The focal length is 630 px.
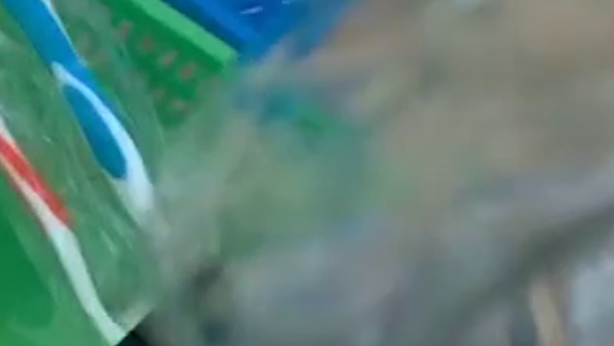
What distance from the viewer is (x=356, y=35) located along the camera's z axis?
0.248m

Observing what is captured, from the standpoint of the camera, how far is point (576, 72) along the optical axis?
293 millimetres

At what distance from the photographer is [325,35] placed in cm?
24.1

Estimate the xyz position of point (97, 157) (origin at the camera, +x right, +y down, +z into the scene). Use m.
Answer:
(-0.052, -0.004, 0.149)

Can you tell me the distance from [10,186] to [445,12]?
188 mm

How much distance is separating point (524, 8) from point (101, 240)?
209mm

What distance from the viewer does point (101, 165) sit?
0.149 m

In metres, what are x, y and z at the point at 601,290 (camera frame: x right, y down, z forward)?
(0.131, 0.053, 0.303)

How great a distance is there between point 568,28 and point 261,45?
0.588ft

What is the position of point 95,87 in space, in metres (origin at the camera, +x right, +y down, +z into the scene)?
(-0.052, -0.021, 0.147)

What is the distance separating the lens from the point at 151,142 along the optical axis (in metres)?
0.163

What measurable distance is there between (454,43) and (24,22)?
0.182 meters

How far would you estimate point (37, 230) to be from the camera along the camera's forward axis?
0.508 ft

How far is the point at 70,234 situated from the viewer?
0.154 m

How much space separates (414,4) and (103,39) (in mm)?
148

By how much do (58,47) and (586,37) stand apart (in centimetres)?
24.0

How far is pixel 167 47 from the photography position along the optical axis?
0.521ft

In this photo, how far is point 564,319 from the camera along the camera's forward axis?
29.4 cm
